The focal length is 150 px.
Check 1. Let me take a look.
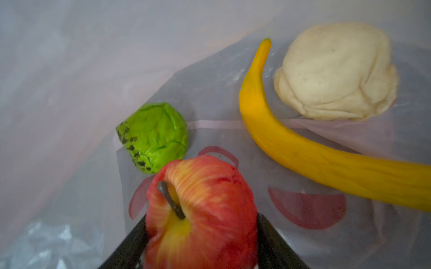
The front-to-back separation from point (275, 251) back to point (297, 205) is 2.9 in.
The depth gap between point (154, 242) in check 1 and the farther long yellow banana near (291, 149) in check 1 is 2.1 in.
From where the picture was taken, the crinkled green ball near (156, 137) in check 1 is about 5.5 in away.
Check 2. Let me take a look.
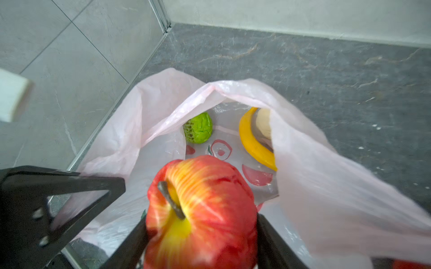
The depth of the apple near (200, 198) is 2.7 in.
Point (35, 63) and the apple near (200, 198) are 21.7 in apart.
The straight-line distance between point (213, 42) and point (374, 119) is 17.6 in.
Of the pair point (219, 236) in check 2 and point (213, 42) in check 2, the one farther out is point (213, 42) in check 2.
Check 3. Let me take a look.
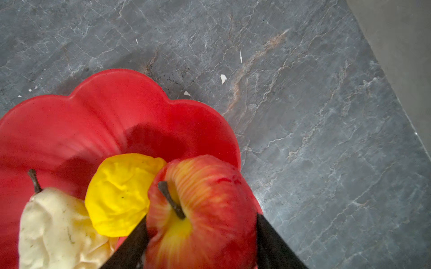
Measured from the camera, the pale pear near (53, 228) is 4.6 in away.
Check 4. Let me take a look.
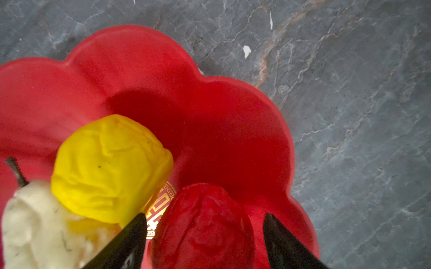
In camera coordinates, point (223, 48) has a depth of 5.6 in.
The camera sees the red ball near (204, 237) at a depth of 3.1 in.
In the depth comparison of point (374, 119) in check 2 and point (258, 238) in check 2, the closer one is point (258, 238) in check 2.
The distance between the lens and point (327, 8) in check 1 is 6.9 in.
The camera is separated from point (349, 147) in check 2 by 11.3 in.
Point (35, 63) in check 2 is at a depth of 14.7 in.
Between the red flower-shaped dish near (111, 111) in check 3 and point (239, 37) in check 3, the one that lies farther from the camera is point (239, 37) in check 3.
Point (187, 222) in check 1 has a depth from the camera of 2.8 in.
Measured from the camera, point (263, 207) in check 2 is 9.0 in away.
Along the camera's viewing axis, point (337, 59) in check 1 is 3.9 in out.
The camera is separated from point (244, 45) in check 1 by 7.8 in.
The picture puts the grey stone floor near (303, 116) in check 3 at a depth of 7.3 in.
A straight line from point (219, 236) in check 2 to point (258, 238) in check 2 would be 1.3 in long.
